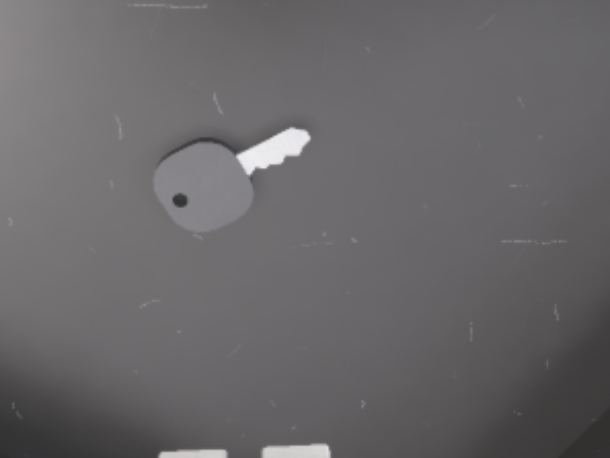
The key seen at (218, 177) lies at roughly 22.6 cm from the camera.
The spot at pixel (44, 380) lies at a distance from the bin seen at (461, 243) of about 12.8 cm.
The depth at the bin seen at (461, 243) is 24.2 cm.
Seen from the camera, the spot at pixel (44, 380) lies at a depth of 25.8 cm.
Measured point to point, the key seen at (218, 177) and the spot at pixel (541, 72) are 8.6 cm apart.
Measured from the camera, the spot at pixel (46, 327) is 25.0 cm away.
Measured from the camera, the spot at pixel (9, 245) is 23.7 cm away.
Along the camera's viewing axis, the spot at pixel (372, 46) is 21.5 cm out.
